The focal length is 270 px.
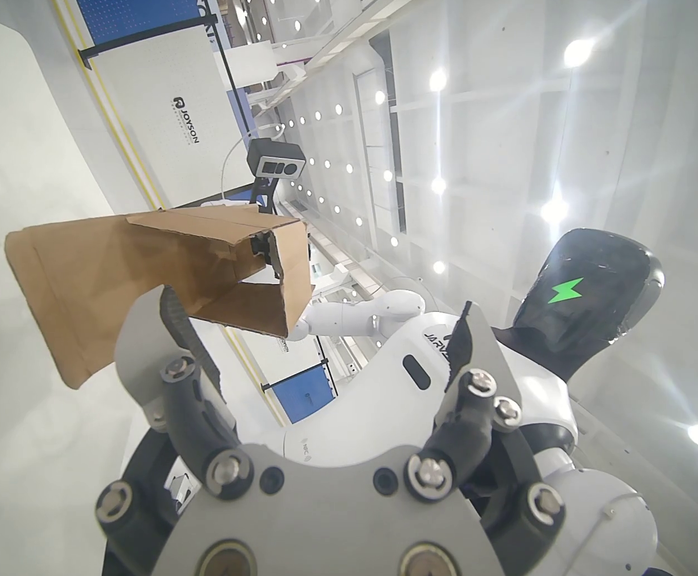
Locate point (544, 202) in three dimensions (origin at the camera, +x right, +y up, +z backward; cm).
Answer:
(279.1, 122.3, -385.3)

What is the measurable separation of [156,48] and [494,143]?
423.6cm

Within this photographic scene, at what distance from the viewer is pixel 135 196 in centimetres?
218.0

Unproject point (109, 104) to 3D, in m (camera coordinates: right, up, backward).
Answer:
(-2.122, 1.645, -2.094)

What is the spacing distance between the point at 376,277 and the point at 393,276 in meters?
0.53

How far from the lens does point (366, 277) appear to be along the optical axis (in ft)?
22.91

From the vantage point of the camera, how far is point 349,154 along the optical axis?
20.394 feet

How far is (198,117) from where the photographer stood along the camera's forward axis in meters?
2.37

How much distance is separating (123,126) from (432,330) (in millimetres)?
3240

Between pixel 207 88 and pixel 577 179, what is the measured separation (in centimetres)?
444.9

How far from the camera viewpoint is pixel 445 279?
18.167 feet

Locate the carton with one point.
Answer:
[103, 272]

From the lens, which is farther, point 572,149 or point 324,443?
point 572,149

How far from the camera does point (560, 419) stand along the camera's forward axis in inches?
13.64

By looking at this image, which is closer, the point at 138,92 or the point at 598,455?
the point at 138,92

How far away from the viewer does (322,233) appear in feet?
25.20

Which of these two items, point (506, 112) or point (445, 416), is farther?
point (506, 112)

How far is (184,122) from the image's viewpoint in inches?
92.58
